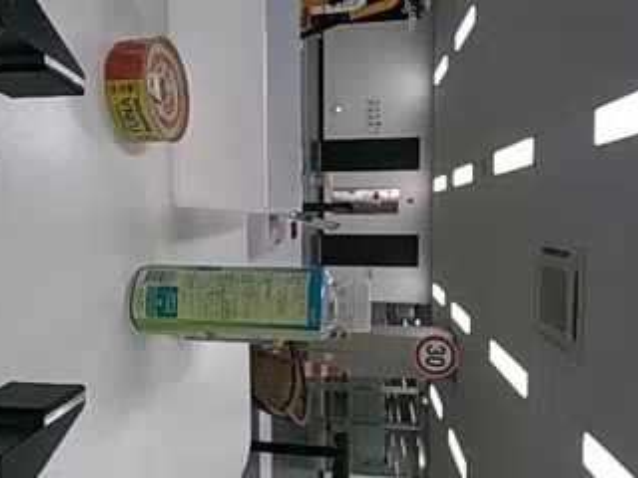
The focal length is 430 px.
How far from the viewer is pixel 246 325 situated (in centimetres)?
31.0

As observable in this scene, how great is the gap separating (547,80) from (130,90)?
4796mm

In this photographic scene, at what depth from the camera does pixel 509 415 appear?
199.59 inches

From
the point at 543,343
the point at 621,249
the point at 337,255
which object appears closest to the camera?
the point at 621,249

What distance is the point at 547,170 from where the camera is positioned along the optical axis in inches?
166.27

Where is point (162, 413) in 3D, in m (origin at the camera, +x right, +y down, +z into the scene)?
(-0.140, 0.156, 0.375)

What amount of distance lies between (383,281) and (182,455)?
9979 millimetres

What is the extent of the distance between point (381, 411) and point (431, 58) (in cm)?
825.7

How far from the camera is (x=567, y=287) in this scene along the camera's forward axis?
3821mm

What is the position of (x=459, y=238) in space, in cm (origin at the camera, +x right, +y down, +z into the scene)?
(232.9, -1.7, 743.1)

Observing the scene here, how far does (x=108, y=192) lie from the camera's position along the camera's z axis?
0.291 metres

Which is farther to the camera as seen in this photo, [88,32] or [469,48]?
[469,48]

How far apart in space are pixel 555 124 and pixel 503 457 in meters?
3.808

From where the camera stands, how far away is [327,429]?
10867 mm

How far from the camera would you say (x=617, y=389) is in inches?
123.54

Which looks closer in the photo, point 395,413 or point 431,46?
point 431,46

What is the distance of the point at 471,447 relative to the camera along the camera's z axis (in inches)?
258.02

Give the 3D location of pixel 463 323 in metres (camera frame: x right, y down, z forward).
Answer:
(2.276, 1.349, 7.061)

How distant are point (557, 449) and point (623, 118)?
2.833 meters

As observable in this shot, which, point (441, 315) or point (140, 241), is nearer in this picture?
point (140, 241)

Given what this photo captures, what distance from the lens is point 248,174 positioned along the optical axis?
0.384 meters

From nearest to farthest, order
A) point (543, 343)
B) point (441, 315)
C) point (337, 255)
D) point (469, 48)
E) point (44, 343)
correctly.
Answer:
1. point (44, 343)
2. point (543, 343)
3. point (469, 48)
4. point (441, 315)
5. point (337, 255)

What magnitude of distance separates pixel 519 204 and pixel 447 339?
65.78 inches
